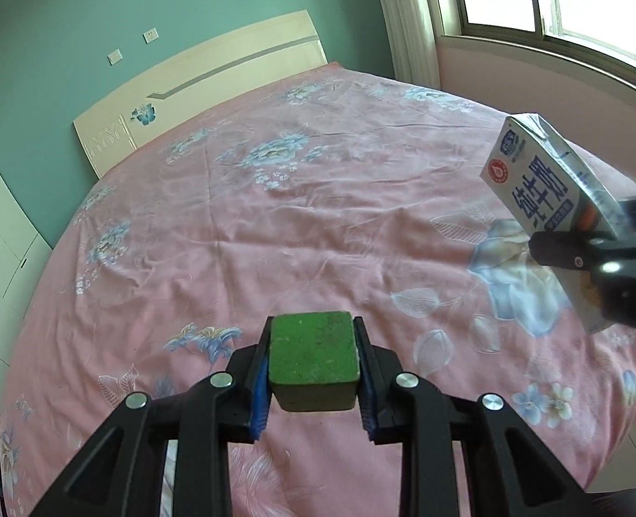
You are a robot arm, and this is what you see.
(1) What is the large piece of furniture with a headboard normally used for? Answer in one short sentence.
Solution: It is normally used for sleeping on.
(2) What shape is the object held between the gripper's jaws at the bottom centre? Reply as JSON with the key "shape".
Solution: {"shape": "cube"}
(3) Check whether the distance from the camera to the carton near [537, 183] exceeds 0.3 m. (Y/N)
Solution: N
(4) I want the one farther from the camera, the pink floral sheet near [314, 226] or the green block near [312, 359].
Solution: pink floral sheet
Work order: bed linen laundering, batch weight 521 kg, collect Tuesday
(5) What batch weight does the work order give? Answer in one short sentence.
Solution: The batch weight given is 521 kg.
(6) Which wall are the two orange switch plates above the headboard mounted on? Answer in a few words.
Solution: Teal wall, but the plates are white.
